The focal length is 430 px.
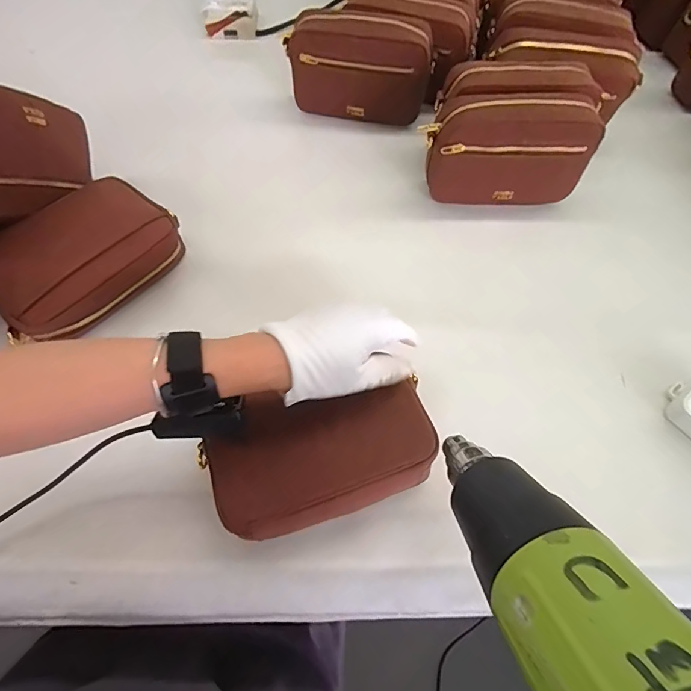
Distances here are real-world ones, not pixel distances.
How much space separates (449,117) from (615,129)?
30.3cm

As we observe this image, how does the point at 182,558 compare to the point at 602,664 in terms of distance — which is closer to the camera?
the point at 602,664

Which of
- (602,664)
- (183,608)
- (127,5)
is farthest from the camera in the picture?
(127,5)

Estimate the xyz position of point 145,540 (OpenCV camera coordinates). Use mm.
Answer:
(-180, 175, 390)

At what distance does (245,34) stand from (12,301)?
0.627 meters

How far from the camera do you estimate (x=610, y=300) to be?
0.525 metres

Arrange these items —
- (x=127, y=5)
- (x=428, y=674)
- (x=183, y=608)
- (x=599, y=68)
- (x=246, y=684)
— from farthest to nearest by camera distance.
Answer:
(x=127, y=5)
(x=428, y=674)
(x=599, y=68)
(x=246, y=684)
(x=183, y=608)

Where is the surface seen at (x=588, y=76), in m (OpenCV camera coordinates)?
(0.297, -0.329, 0.531)

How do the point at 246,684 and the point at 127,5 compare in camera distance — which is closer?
the point at 246,684

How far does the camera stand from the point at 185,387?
292mm

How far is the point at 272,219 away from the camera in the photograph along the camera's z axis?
1.842 feet

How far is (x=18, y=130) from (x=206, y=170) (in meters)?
0.221

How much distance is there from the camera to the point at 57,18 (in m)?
0.957

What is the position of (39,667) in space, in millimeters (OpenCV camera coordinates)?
(-311, 328, 441)

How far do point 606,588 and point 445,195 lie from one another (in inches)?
19.18

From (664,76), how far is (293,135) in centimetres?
64.3

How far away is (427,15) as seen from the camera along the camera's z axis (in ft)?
1.925

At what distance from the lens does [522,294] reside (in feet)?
1.733

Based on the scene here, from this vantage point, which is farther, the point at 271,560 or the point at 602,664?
the point at 271,560

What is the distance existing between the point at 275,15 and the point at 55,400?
853mm

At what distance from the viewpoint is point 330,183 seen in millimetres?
592

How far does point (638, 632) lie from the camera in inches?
6.35

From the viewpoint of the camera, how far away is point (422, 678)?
0.859m
